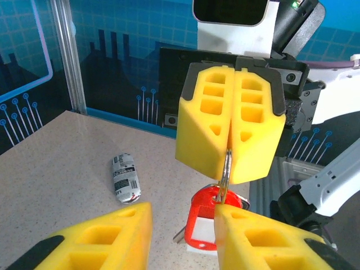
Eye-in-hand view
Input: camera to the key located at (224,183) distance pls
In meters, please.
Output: 0.086 m.
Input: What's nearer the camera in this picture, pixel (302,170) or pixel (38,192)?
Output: Pixel (38,192).
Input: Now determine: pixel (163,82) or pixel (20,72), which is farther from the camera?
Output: Pixel (20,72).
